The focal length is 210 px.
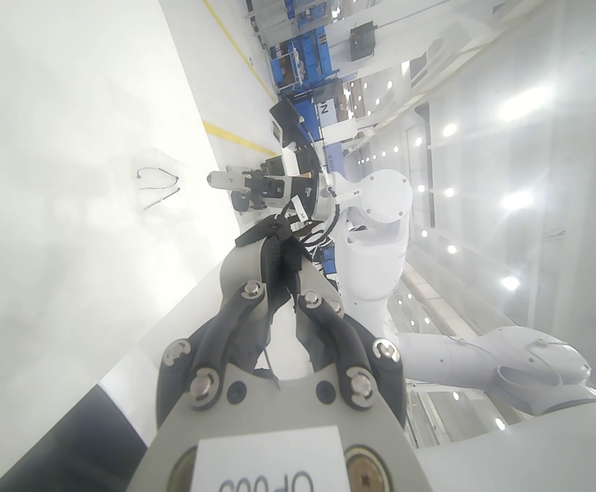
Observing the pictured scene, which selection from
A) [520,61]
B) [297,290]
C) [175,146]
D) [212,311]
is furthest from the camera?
[520,61]

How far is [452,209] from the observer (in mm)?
4995

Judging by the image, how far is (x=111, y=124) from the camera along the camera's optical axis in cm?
29.3

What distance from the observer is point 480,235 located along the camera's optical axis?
445.5cm

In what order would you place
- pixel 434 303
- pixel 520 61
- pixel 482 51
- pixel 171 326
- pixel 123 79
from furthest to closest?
pixel 434 303 → pixel 482 51 → pixel 520 61 → pixel 171 326 → pixel 123 79

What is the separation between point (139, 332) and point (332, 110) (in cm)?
685.2

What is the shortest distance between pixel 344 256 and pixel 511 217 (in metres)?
5.46

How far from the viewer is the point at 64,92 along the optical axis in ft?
0.80

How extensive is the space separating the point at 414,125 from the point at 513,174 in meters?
2.87

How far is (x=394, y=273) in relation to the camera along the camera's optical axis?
0.33 m

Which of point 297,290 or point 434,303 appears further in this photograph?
point 434,303

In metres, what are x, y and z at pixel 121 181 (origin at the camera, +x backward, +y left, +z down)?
(-0.292, 0.232, -0.088)

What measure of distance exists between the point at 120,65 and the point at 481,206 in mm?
5961

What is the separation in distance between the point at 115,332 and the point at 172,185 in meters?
0.26

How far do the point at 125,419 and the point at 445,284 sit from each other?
6.71 meters

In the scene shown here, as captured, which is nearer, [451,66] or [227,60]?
[227,60]

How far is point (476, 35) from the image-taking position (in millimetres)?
3817

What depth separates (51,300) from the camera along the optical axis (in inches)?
7.87

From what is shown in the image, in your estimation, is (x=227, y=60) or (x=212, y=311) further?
(x=227, y=60)

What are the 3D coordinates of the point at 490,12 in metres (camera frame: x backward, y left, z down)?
(-3.810, -3.741, -4.255)

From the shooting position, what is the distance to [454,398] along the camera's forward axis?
427.2 centimetres

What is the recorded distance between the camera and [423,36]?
4314 mm

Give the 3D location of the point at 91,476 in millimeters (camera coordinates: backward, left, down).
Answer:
(-426, 403, 478)
